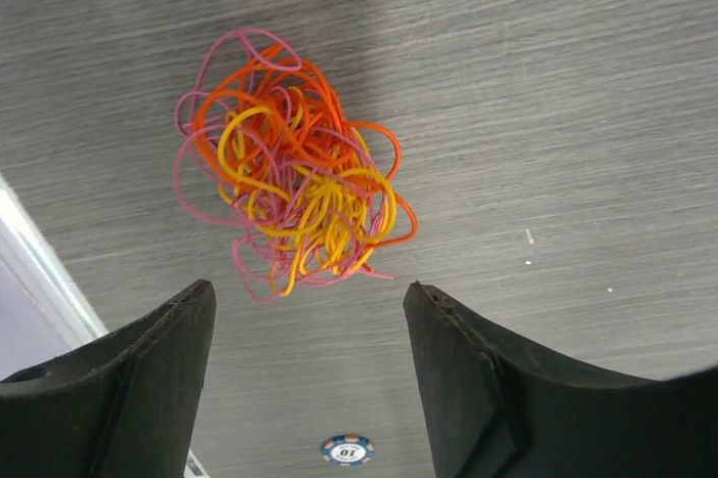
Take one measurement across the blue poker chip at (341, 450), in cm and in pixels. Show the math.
True size ~ 4.0 cm
Edge pixels: (321, 452), (373, 448)
Size in pixels = sqrt((373 - 321)**2 + (452 - 448)**2) = 52 px
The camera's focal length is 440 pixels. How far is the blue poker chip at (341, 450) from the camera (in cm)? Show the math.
Depth = focal length * true size / size in pixels = 440 * 4.0 / 52 = 33.8 cm
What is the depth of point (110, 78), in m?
0.18
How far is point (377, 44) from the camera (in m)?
0.17
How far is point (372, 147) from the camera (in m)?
0.20
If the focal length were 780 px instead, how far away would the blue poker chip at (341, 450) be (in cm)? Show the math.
Depth = focal length * true size / size in pixels = 780 * 4.0 / 52 = 60.0 cm
